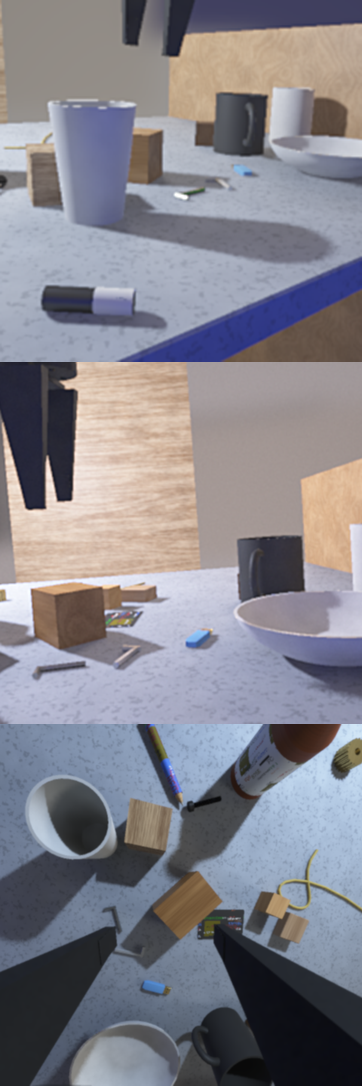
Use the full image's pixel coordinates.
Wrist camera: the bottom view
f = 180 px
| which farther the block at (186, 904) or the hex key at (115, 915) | the hex key |
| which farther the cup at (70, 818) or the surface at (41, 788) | the cup at (70, 818) |
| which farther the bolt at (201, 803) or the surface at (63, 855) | the bolt at (201, 803) |
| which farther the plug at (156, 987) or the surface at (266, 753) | the plug at (156, 987) |
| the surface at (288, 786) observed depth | 304 millimetres |
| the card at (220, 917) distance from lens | 318 millimetres |
